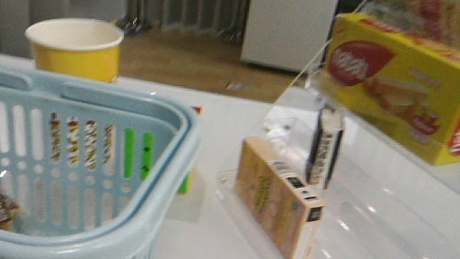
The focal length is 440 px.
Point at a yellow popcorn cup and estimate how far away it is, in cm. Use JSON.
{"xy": [81, 47], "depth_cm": 52.4}
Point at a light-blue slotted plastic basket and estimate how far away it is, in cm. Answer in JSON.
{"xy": [77, 153], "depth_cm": 44.3}
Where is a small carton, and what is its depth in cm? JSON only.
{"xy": [415, 87], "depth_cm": 42.3}
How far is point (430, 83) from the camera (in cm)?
40.7
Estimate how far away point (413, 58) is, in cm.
42.1
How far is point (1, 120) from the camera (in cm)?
45.5
